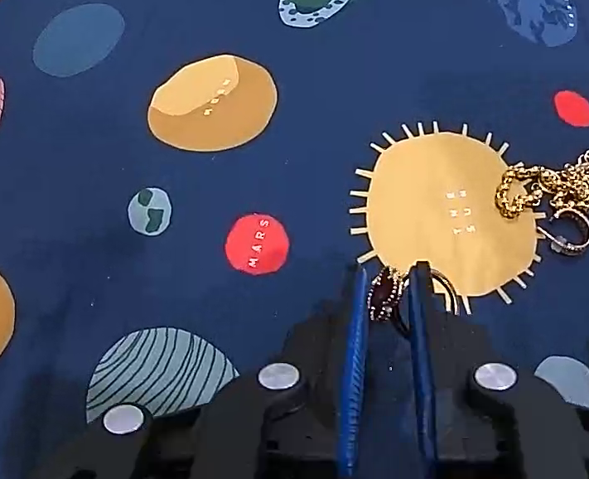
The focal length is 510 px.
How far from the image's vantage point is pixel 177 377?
0.450 ft

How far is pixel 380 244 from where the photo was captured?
0.156 m

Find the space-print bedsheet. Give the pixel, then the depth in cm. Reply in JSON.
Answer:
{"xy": [96, 104], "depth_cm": 17.2}

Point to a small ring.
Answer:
(386, 296)

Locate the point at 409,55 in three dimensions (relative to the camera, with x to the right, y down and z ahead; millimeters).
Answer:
(45, -72, 188)

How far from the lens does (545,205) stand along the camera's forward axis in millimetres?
164

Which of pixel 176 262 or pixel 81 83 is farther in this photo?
pixel 81 83

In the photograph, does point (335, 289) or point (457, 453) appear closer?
point (457, 453)

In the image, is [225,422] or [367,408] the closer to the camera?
[225,422]

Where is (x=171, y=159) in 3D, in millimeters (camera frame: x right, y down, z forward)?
(-41, -25, 164)

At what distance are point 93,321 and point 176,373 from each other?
2.9 cm

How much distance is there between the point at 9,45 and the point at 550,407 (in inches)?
8.87

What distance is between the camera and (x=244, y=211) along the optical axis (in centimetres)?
15.8

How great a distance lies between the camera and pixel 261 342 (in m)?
0.143

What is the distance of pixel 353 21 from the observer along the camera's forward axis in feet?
0.635

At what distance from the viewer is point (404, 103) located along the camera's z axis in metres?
0.178

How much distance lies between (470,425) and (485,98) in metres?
0.144

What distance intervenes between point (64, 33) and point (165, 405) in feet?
0.494

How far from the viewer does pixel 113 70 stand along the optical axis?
178 millimetres
